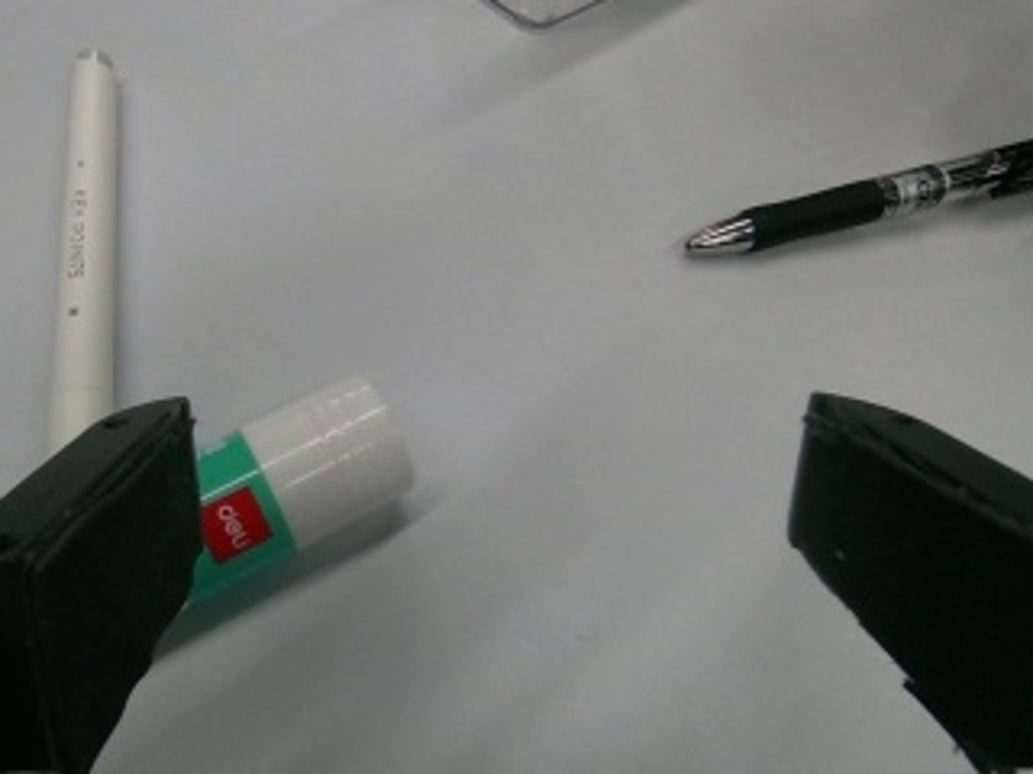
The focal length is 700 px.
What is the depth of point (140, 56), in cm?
22.1
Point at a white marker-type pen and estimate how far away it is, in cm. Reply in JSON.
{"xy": [82, 346], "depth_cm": 15.1}
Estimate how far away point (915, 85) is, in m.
0.232
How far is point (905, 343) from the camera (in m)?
0.176
